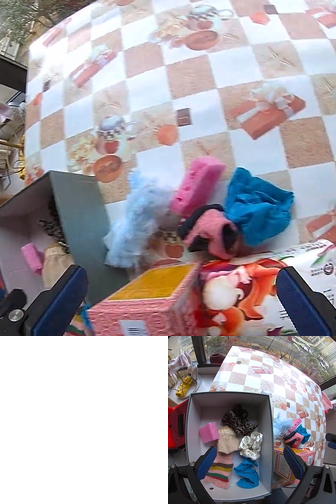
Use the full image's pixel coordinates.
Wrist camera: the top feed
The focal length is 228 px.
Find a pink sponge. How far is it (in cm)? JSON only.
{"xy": [199, 185], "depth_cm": 23.7}
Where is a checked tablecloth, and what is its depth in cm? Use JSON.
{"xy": [215, 71], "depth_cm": 27.8}
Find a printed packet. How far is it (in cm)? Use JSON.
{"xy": [252, 303], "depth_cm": 20.8}
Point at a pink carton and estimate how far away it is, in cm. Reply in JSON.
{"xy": [149, 325], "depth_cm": 14.8}
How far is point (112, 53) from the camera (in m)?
0.319
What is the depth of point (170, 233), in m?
0.299
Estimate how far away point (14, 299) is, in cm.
15.3
